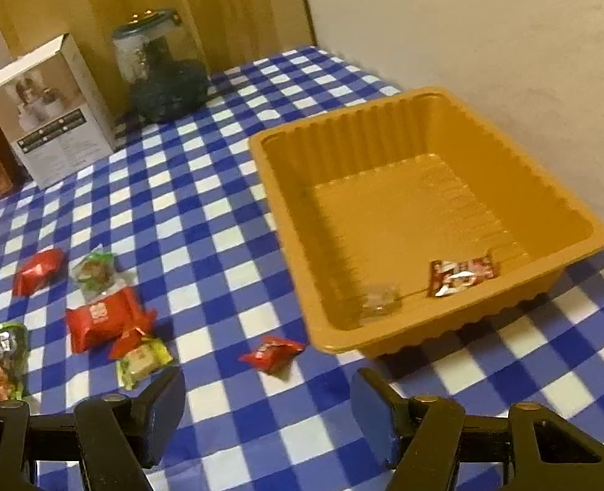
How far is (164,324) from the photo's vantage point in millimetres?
377

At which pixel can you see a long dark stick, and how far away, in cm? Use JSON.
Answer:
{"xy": [7, 361], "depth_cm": 35.4}

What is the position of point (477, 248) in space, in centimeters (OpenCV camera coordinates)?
(14.6, 0.1, 37.0)

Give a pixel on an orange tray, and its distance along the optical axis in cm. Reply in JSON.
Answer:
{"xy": [287, 202], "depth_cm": 37.3}

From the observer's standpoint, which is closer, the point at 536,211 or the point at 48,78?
the point at 536,211

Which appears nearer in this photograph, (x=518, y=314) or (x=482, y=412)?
(x=482, y=412)

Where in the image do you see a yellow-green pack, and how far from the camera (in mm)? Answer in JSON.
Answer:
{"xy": [142, 361], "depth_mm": 337}

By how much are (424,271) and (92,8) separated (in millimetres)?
642

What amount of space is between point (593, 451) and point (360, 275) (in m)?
0.307

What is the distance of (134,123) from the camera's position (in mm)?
711

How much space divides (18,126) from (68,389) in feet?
1.379

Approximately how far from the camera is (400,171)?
1.535 ft

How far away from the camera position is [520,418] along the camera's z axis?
0.081 m

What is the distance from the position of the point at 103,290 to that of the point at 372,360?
0.247 m

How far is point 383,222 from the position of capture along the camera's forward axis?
0.417 meters

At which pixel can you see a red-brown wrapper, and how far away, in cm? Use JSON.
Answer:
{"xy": [462, 273], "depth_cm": 33.3}

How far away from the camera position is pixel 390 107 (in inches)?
17.92

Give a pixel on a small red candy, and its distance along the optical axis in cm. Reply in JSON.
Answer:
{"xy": [272, 352], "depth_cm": 31.7}

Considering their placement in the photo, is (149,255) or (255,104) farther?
(255,104)

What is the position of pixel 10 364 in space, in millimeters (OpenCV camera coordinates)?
(-264, 107, 356)

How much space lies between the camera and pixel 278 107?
0.637m

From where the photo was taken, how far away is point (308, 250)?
0.345 meters

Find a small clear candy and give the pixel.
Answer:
(380, 300)
